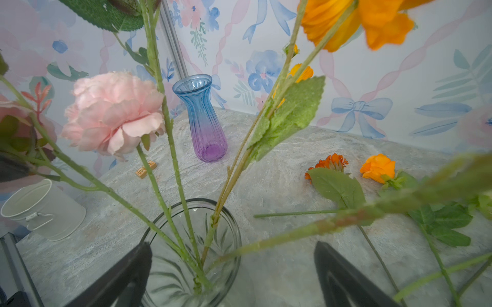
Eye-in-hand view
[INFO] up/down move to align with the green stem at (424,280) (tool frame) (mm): down: 209
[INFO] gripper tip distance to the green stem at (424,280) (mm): 385
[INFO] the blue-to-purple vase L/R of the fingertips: left
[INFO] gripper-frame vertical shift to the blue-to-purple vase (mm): up: 12
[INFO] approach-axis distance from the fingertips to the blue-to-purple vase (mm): 372
